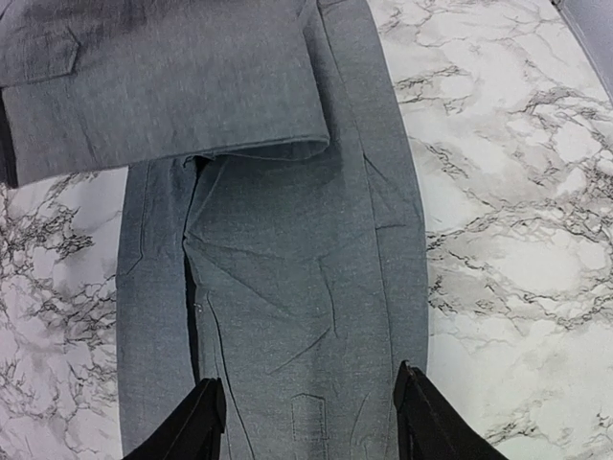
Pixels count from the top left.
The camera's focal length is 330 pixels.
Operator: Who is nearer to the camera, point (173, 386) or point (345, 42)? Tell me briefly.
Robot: Point (173, 386) is nearer the lens.
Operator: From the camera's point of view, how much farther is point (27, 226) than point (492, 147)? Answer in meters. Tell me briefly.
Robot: 0.106 m.
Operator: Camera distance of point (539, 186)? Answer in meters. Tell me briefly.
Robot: About 0.218 m from the camera.
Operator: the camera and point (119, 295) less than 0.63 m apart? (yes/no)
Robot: yes
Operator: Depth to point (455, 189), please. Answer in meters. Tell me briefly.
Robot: 0.235 m from the camera.
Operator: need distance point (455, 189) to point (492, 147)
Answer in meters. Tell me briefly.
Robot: That's roughly 0.055 m.
